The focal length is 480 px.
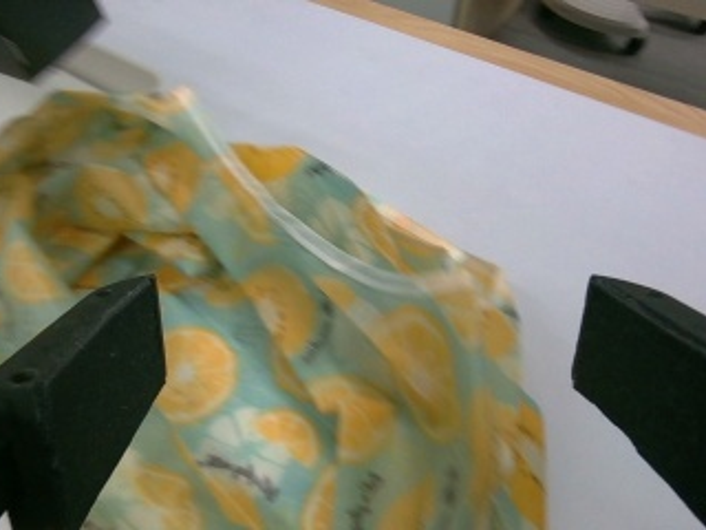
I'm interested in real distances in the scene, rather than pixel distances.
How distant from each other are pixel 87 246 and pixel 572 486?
0.263m

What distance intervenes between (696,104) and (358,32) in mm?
1449

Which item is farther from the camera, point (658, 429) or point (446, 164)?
point (446, 164)

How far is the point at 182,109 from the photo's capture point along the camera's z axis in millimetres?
229

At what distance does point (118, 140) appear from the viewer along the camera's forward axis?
243mm

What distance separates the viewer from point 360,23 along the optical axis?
46.7cm

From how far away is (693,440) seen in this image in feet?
0.239

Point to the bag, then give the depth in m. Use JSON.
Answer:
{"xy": [281, 332], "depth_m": 0.212}

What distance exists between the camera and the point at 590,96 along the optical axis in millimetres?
406

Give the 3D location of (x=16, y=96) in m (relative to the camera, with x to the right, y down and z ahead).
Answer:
(-0.269, -0.135, 0.367)

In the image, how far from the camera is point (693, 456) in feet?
0.240

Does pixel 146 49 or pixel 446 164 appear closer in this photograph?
pixel 446 164

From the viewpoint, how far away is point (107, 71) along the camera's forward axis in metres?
0.367

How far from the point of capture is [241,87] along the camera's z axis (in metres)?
0.389

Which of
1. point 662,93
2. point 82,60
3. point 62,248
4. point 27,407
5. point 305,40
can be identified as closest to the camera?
point 27,407

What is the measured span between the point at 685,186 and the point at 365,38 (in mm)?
288

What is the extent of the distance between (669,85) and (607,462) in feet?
5.556

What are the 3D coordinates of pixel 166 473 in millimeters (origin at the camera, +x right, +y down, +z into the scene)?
(-70, 78, 176)
